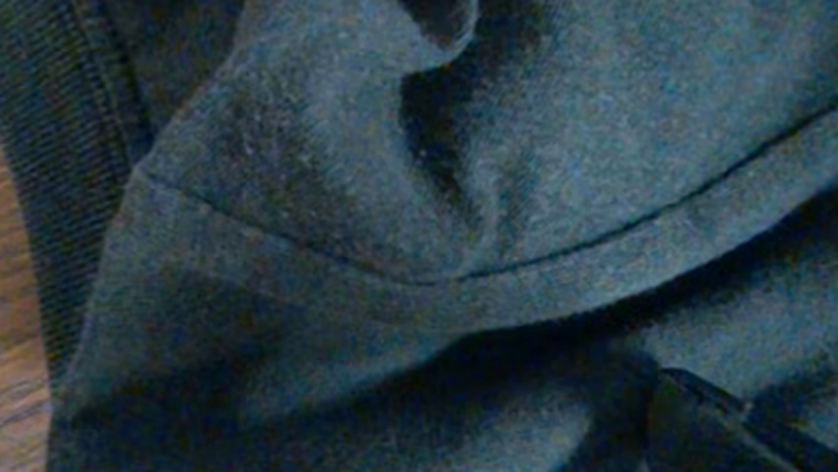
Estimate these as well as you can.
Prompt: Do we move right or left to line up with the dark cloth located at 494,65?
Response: right

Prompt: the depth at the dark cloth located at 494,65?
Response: 0.100 m

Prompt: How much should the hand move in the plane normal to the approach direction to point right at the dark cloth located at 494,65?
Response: right by 0.026 m, up by 0.041 m

